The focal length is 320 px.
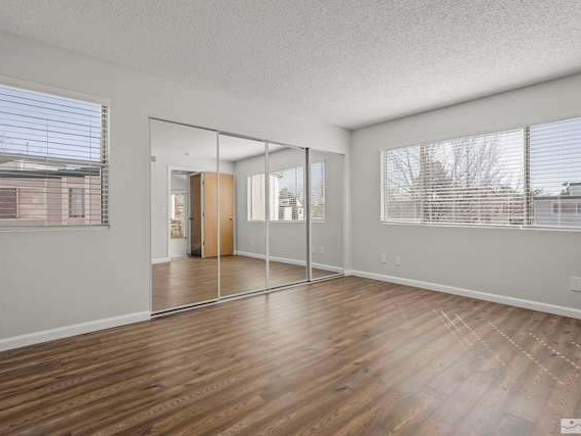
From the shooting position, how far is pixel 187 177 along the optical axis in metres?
3.95

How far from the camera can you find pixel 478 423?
1692 millimetres

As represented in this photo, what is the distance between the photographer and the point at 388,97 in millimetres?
4091

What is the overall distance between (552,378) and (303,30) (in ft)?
10.3

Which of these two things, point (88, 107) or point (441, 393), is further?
point (88, 107)

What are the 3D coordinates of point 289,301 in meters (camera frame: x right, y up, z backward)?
(-0.01, -1.06, -4.06)

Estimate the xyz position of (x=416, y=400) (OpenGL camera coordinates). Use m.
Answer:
(0.75, -1.09, -1.91)

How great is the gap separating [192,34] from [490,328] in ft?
12.5

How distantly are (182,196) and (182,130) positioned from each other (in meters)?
0.80

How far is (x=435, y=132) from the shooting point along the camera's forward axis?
15.0ft

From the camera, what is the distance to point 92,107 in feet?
10.2

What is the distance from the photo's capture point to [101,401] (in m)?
1.93

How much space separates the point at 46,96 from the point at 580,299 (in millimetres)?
5587

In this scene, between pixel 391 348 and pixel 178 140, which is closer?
pixel 391 348

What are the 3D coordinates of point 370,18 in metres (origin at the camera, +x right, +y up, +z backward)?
(0.61, 1.52, -2.44)

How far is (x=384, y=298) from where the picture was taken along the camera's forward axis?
4.16 m

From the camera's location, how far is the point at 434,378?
216 cm

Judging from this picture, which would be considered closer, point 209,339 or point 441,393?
point 441,393

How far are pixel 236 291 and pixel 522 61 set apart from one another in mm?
4057

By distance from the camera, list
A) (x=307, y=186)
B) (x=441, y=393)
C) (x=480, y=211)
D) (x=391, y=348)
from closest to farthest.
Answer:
(x=441, y=393), (x=391, y=348), (x=480, y=211), (x=307, y=186)

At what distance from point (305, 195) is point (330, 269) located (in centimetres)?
135

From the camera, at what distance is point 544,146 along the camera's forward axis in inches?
140

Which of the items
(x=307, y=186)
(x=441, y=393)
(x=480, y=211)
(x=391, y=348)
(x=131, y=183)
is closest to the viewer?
(x=441, y=393)
